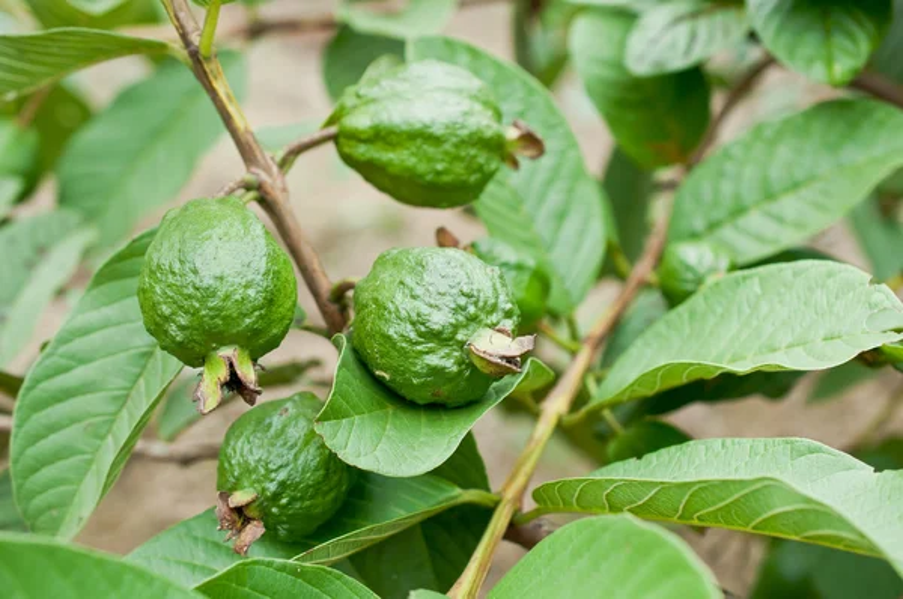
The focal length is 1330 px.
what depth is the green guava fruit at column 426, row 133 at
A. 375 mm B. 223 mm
A
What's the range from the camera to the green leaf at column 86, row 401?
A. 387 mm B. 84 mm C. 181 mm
A
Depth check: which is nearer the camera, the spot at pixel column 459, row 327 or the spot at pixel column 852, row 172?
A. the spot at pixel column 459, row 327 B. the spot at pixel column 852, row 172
A
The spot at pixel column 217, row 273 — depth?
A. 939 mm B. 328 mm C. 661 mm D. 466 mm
B
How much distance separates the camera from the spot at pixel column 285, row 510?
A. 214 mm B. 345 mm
B
